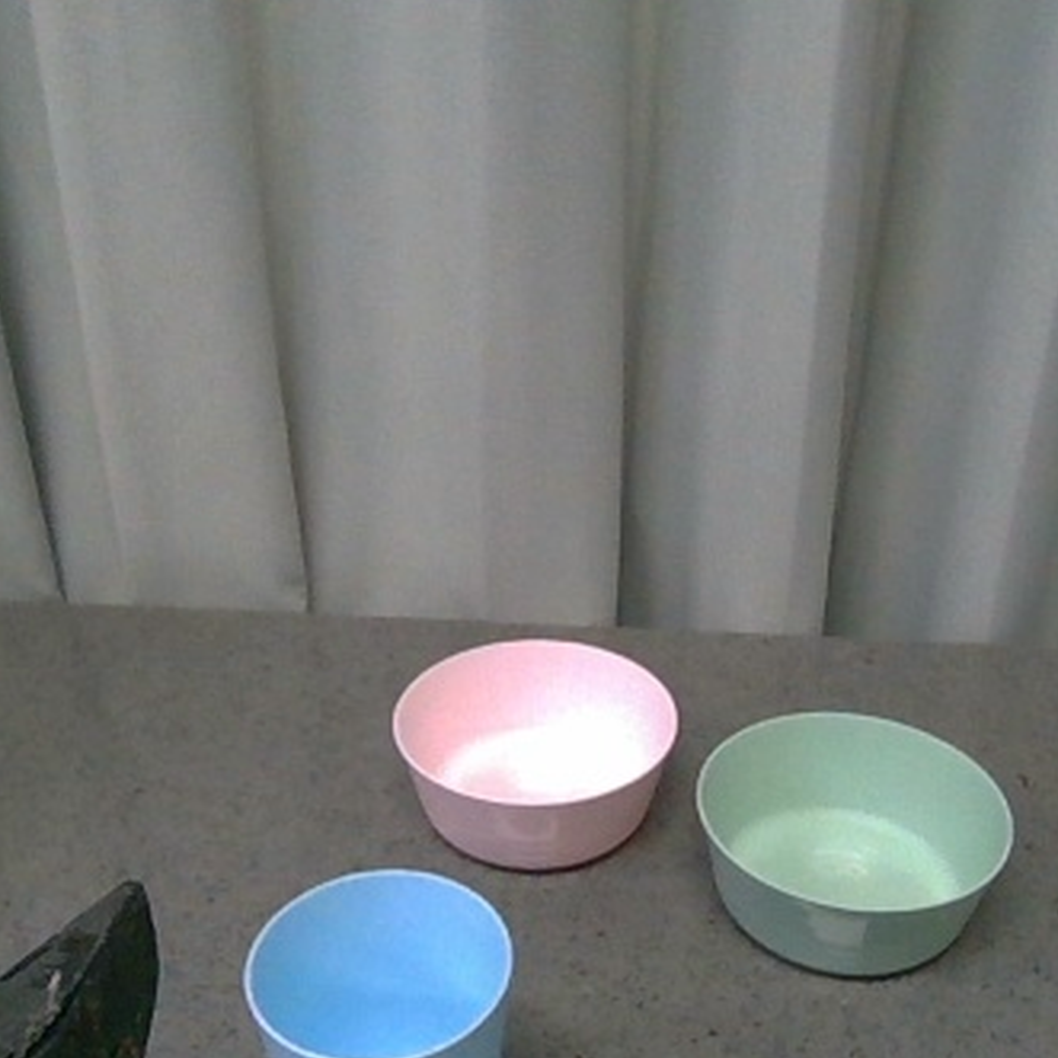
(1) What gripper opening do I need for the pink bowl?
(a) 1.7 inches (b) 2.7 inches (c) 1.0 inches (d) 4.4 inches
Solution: (d)
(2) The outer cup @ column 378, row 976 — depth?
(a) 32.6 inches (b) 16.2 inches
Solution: (b)
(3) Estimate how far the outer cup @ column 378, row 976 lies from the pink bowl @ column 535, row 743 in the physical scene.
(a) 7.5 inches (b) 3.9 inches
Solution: (a)
